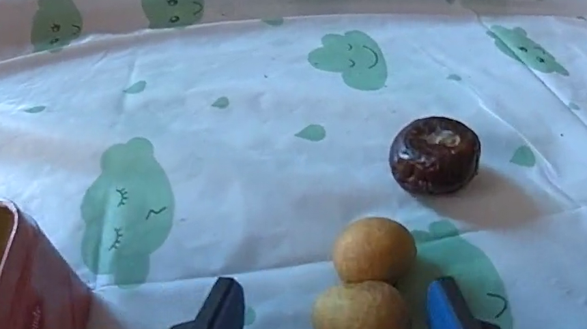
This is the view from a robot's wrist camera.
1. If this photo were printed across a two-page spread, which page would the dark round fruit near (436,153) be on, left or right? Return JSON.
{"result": "right"}
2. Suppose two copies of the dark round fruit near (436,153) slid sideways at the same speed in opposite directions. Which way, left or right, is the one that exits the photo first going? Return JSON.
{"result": "right"}
